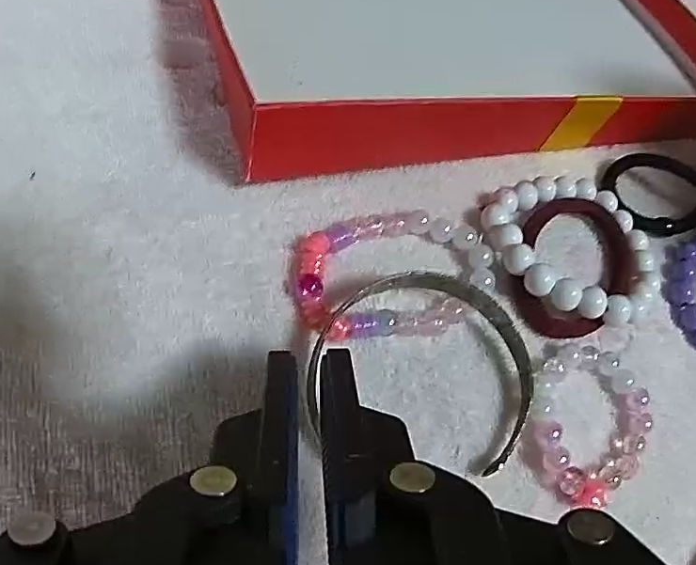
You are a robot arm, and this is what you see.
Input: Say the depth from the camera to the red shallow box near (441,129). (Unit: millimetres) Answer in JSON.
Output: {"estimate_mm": 180}
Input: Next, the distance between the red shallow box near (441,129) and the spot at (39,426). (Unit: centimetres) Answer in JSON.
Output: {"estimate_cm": 15}
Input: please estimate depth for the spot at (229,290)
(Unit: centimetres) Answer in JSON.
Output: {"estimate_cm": 16}
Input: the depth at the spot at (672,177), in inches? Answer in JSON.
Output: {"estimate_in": 9}
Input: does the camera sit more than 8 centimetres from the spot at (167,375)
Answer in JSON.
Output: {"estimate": true}
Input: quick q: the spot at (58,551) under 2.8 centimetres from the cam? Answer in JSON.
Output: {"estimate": false}
